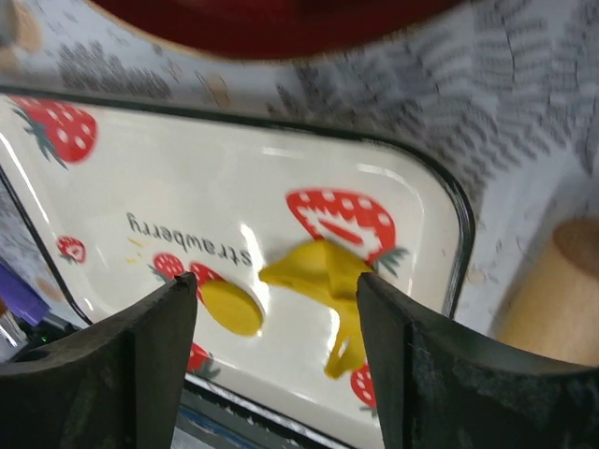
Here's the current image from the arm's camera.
How far is point [113, 320] from me, looking through this camera (cm)? A rough figure will do. Just the number.
Answer: 9
Point [150, 319] is it farther from camera than point [341, 29]? Yes or no?
Answer: no
Point [136, 93] and point [32, 118]: which of them is farther from the lens?
Answer: point [32, 118]
From where this photo was taken, how far away is point [82, 138] (cm)? A rough figure will do. Just the number.
Answer: 27
What's the depth of point [36, 62] in this frame (cm)? A rough figure will do. Just the number.
Answer: 25
how far is it point [150, 319] to point [341, 29]
[cm] A rough figure will do. Just the number.
Answer: 12
Using depth, how far is point [36, 62] from point [113, 320] (cm)? A rough figure will do. Just the number.
Answer: 24
